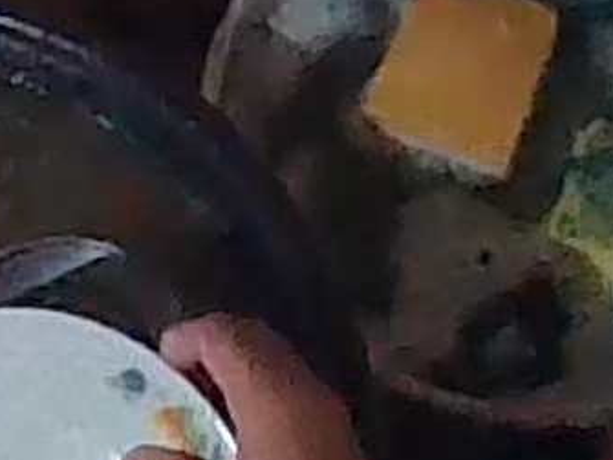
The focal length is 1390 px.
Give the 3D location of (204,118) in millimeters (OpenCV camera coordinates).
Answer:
(-47, -51, 633)

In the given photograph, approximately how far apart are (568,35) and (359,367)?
23.6cm

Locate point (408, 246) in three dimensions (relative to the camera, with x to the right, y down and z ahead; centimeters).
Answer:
(4.9, 0.8, 66.4)

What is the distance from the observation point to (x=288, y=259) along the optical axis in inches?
24.01

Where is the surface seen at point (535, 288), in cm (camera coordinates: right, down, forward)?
(10.6, 2.7, 64.6)

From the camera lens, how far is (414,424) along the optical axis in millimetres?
612

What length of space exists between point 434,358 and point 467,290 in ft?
0.14

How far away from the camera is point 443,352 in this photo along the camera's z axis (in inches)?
24.50

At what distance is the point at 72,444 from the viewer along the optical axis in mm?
554

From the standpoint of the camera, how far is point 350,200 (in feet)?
2.23

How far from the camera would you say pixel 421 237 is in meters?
0.67

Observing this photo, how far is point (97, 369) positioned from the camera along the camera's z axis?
1.828 feet

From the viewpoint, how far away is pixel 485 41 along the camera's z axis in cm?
69.6

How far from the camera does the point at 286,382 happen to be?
49.5 centimetres
